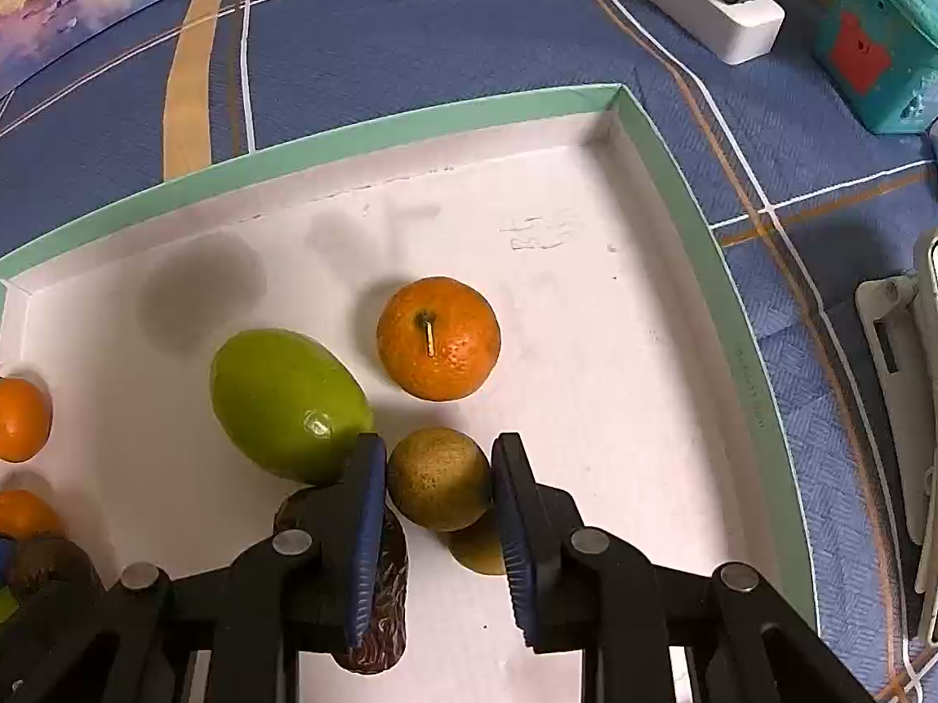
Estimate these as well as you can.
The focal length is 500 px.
Should I advise someone starting from the green fruit at pixel [287, 401] to search to the right in the image for the orange at pixel [437, 331]?
=> yes
If the orange at pixel [437, 331] were packed so it is in the same image column as the green fruit at pixel [287, 401], would that mean pushing it left?
=> yes
